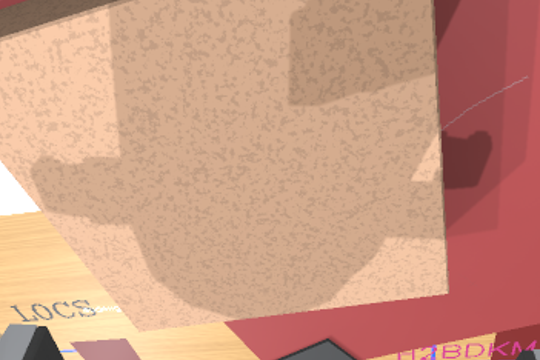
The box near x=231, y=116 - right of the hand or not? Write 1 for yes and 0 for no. 0
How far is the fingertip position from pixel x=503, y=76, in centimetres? approx 13 centimetres
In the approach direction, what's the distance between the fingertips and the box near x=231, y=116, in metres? Around 0.07 metres forward.
